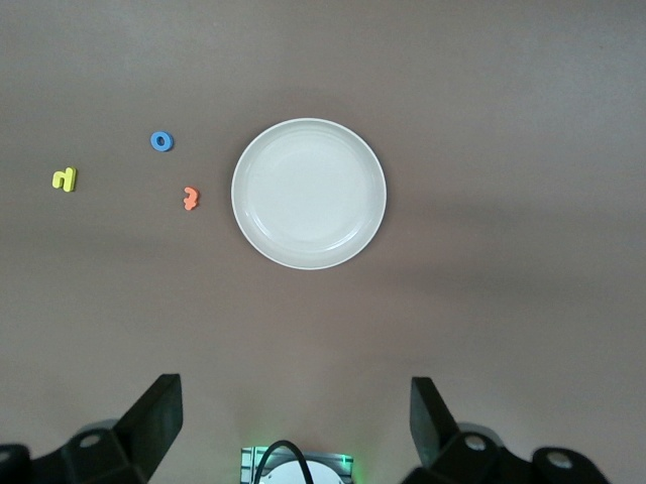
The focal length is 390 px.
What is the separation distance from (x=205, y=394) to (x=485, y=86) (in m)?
0.615

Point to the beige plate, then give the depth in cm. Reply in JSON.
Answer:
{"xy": [309, 194], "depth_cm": 52.2}

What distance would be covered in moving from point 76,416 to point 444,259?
0.660m

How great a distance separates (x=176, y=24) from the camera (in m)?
0.458

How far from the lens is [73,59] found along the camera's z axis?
47.1 centimetres

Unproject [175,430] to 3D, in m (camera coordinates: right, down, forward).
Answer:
(-0.056, 0.070, 0.144)

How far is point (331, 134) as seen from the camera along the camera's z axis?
1.594ft

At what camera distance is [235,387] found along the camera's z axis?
2.080ft

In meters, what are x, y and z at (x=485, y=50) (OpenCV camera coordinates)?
(0.191, -0.232, 0.465)

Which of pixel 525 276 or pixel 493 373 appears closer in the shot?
pixel 525 276

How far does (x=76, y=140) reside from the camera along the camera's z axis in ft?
1.652

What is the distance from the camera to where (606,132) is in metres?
0.496

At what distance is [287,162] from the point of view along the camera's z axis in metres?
0.507

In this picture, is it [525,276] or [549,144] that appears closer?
[549,144]

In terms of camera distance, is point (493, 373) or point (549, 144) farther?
point (493, 373)

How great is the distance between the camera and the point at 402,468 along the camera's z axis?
0.691 meters

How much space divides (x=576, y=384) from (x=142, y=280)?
70.0 cm

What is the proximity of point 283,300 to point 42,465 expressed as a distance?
47.7 cm
